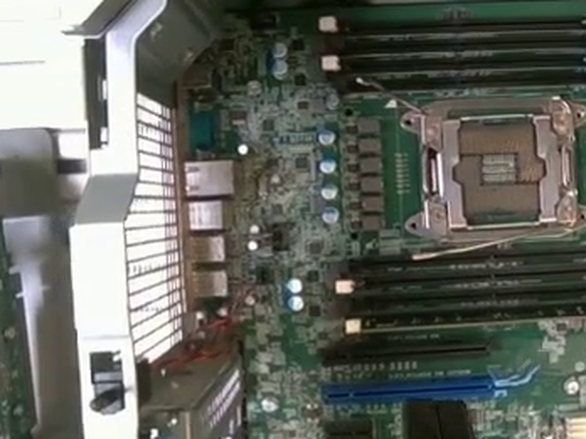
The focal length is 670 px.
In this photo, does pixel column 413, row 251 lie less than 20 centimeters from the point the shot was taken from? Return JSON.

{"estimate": false}

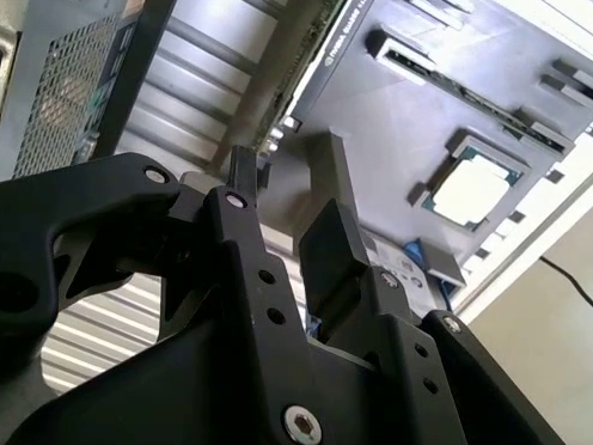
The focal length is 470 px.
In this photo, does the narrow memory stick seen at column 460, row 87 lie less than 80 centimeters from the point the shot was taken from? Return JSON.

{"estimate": true}

